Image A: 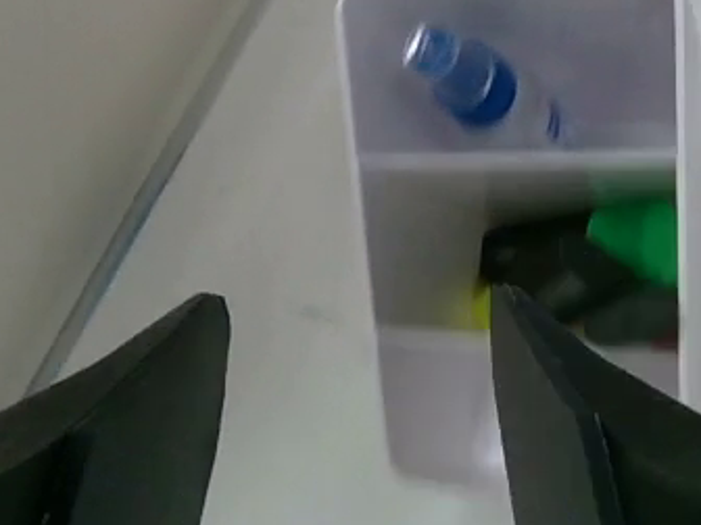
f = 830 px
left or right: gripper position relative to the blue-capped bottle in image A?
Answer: Left
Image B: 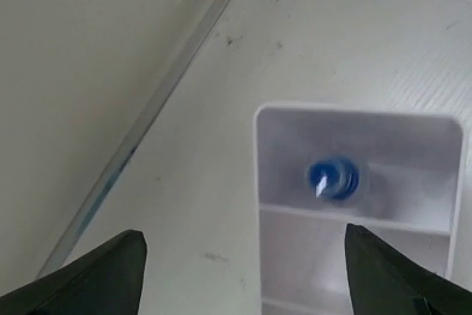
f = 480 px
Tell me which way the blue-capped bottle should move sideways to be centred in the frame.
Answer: Left
